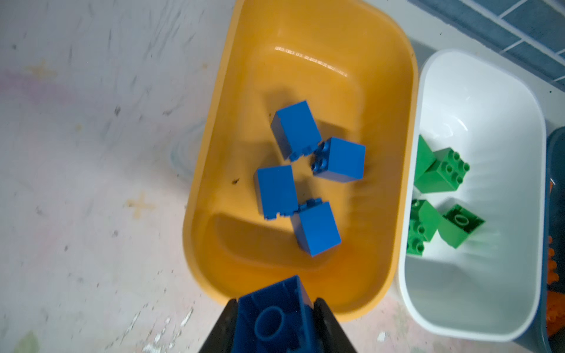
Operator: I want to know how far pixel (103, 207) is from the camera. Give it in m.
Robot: 0.176 meters.
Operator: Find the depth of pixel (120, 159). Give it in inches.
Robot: 7.2 inches.
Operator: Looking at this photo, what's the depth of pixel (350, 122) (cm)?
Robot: 23.0 centimeters.
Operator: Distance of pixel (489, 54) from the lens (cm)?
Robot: 29.0 centimeters.
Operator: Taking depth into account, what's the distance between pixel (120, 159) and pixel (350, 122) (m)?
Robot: 0.240 meters.
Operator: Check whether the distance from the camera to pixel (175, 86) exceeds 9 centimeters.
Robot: Yes.
